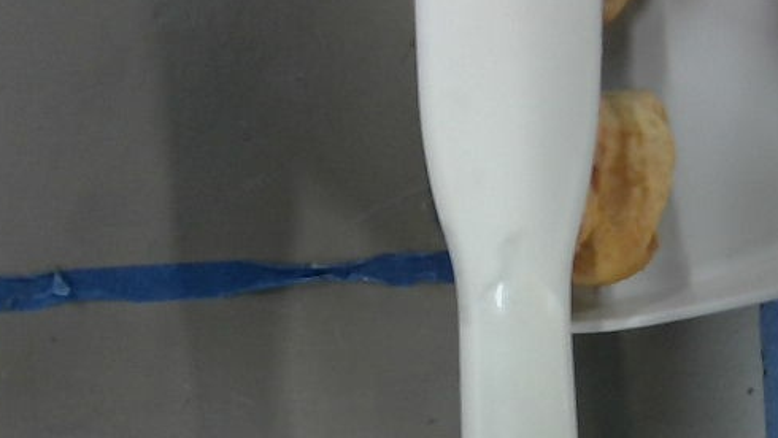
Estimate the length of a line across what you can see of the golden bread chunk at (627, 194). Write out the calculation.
Physical span ≈ 5.6 cm
Edge pixels: (612, 285), (645, 91)
Span in the image = sqrt((645 - 612)^2 + (285 - 91)^2) = 197 px
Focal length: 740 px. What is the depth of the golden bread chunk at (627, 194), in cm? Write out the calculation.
Depth = focal length * physical span / span in the image = 740 * 5.6 / 197 = 21.0 cm
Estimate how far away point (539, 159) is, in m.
0.15
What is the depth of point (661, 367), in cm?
23.3
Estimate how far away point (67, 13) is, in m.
0.19
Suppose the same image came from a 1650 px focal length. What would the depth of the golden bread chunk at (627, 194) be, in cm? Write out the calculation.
Depth = focal length * physical span / span in the image = 1650 * 5.6 / 197 = 46.9 cm
